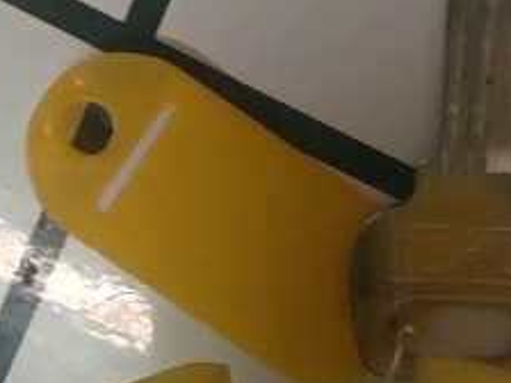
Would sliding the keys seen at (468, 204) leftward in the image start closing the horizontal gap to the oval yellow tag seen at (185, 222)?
yes
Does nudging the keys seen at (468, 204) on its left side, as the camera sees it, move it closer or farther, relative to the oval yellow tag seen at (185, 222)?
farther
